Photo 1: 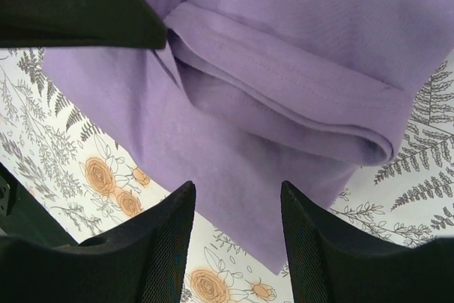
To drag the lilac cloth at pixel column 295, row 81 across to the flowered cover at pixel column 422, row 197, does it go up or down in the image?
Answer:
down
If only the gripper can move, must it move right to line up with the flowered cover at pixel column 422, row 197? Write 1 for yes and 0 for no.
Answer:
1
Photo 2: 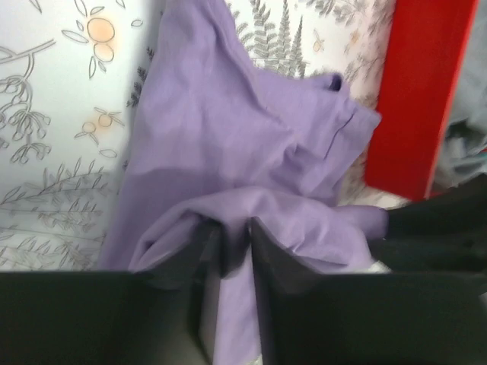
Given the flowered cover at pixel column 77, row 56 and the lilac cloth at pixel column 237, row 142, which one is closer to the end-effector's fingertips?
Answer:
lilac cloth
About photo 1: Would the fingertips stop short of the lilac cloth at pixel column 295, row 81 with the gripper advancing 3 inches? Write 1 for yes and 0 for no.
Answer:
0
